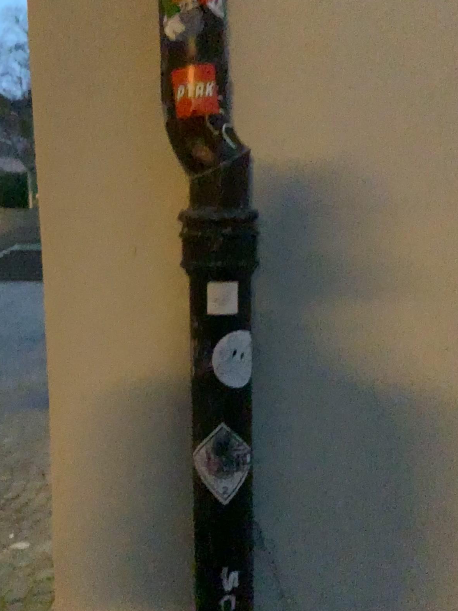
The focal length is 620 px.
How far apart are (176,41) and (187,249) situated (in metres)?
0.31

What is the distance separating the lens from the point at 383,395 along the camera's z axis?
1.07 meters

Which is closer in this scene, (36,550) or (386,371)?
(386,371)

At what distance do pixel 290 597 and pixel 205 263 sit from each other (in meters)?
0.65

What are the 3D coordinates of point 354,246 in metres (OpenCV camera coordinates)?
(0.21, -0.10, 1.03)

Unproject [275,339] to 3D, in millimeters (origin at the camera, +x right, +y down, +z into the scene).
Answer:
(80, 59, 1079)

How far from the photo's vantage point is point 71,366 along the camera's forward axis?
3.62 feet

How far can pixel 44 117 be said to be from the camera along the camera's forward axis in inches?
41.6

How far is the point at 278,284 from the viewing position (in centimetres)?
106

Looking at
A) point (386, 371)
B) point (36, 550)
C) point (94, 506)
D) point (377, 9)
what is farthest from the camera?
point (36, 550)

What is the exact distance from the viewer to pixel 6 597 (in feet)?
8.50

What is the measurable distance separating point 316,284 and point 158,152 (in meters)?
0.34

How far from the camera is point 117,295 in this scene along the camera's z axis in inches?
42.3

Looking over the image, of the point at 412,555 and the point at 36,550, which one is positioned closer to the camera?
the point at 412,555

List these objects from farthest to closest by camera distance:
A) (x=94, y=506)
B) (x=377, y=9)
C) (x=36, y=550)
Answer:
(x=36, y=550)
(x=94, y=506)
(x=377, y=9)

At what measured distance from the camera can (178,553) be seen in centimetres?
114

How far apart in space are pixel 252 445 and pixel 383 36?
0.71 m

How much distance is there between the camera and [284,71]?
3.27 ft

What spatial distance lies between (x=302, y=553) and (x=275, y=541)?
51 millimetres

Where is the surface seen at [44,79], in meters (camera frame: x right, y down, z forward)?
(-0.31, -0.38, 1.05)

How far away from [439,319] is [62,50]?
2.51 ft

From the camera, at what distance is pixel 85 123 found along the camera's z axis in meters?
1.03
